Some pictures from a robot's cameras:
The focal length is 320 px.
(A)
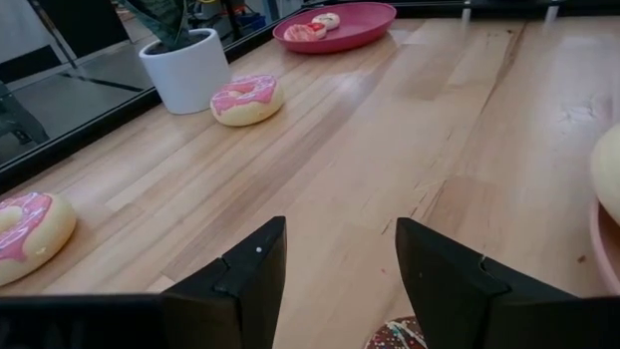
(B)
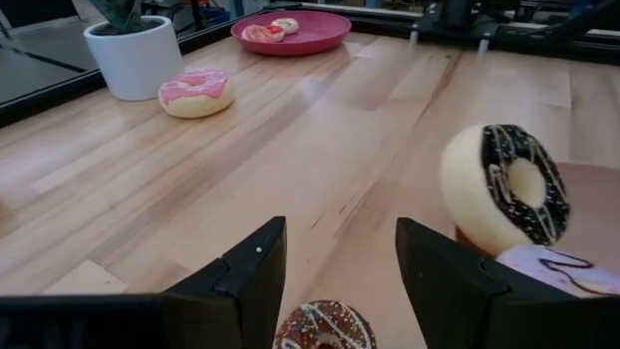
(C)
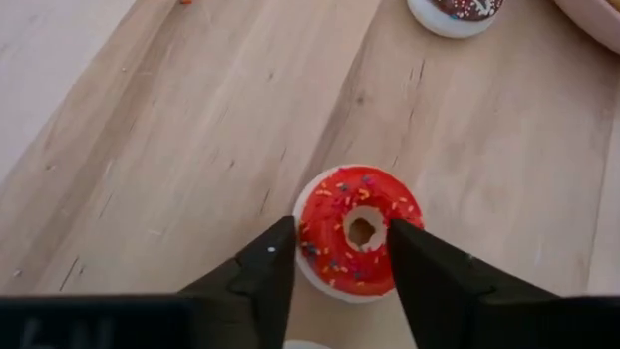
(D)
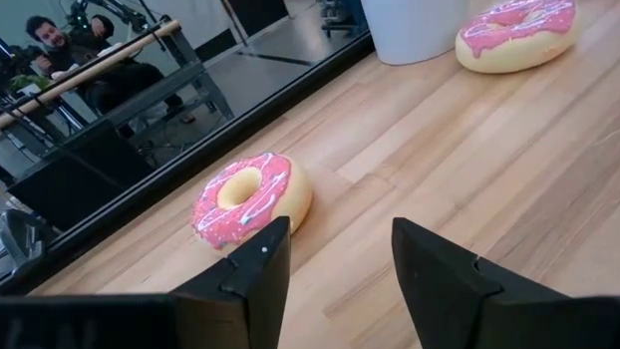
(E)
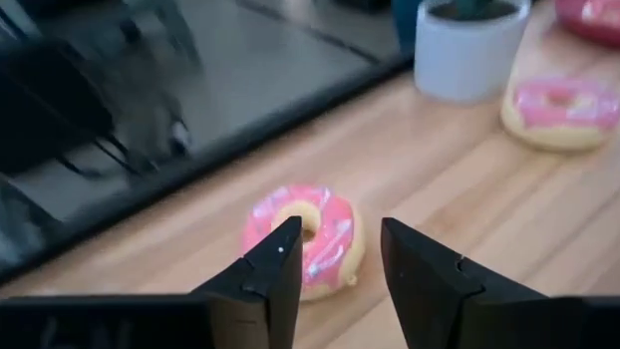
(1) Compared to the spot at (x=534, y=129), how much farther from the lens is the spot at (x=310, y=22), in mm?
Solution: 2711
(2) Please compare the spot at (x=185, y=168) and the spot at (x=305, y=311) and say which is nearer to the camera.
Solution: spot at (x=305, y=311)
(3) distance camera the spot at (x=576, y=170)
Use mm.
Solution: 240
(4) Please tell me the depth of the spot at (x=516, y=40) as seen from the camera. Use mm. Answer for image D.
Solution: 224
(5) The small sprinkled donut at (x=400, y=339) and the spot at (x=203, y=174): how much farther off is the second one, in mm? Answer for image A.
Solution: 160
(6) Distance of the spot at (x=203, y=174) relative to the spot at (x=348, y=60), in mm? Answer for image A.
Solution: 267
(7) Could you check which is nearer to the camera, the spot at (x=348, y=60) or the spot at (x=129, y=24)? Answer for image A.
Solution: spot at (x=348, y=60)
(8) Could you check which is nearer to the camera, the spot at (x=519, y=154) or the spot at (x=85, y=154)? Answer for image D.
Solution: spot at (x=519, y=154)
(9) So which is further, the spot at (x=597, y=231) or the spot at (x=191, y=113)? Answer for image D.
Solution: spot at (x=191, y=113)
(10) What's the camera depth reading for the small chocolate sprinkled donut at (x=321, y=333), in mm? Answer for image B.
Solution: 148
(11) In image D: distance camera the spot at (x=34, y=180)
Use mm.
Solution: 1570
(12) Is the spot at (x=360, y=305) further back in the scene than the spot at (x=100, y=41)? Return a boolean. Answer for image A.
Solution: false
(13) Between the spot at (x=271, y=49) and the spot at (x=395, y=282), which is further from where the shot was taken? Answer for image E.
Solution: spot at (x=271, y=49)
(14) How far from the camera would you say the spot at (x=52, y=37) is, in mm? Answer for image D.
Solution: 2342
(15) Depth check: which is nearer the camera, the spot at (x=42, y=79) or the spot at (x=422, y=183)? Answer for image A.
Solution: spot at (x=422, y=183)
